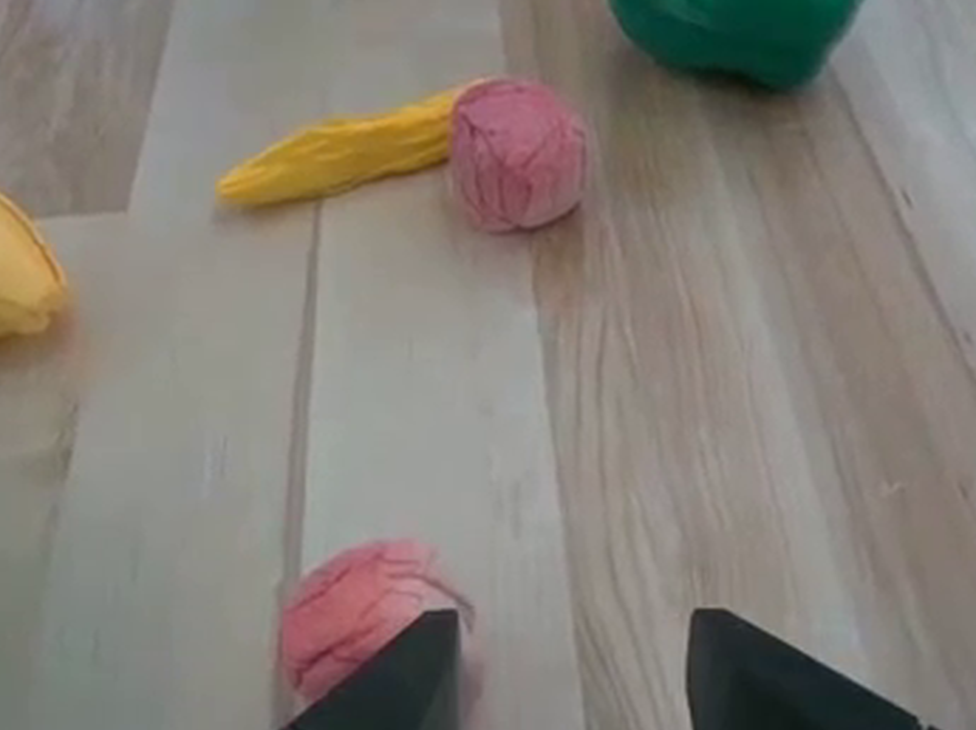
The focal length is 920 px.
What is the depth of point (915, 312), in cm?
17.7
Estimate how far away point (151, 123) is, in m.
0.219
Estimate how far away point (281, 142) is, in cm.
19.4
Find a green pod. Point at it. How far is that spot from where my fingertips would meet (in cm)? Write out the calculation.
Where the fingertips would meet: pixel (581, 643), depth ≈ 10.9 cm
Green pod: pixel (753, 26), depth ≈ 19.4 cm
Forward = object depth − fingertip depth = 19.4 − 10.9 = 8.5 cm
Right of the fingertips ≈ 4.5 cm
Down from the fingertips ≈ -11.6 cm
Distance = √(forward² + right² + down²) = √(8.5² + 4.5² + (-11.6)²) = 15.1 cm
